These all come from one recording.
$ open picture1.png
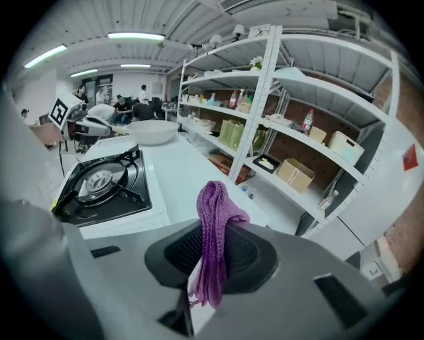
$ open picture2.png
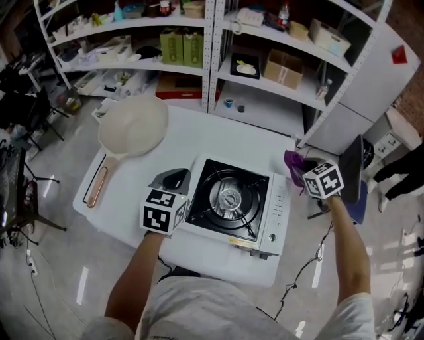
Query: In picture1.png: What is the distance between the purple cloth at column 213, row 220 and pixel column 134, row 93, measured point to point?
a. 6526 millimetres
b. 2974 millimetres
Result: a
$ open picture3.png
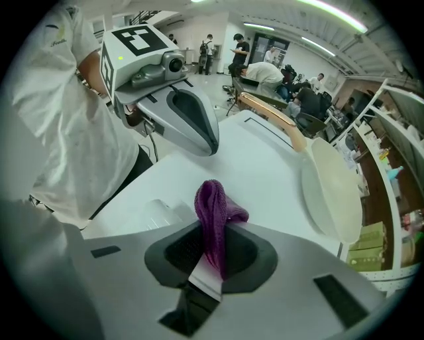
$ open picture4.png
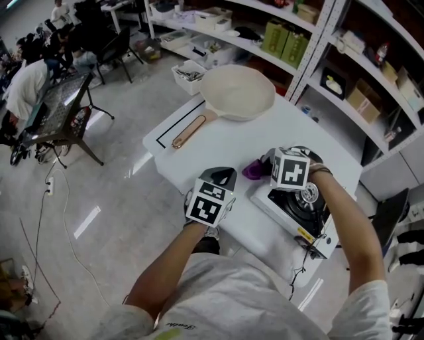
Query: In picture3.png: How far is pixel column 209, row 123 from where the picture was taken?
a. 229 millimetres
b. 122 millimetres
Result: b
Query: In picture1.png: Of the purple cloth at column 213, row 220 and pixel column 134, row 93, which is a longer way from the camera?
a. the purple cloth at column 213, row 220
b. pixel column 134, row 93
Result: b
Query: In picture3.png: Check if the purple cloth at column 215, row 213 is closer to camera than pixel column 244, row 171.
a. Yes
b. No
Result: a
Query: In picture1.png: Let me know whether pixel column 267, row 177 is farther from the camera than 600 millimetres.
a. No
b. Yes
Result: b
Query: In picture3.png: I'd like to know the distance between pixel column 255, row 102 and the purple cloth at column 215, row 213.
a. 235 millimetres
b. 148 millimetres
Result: a
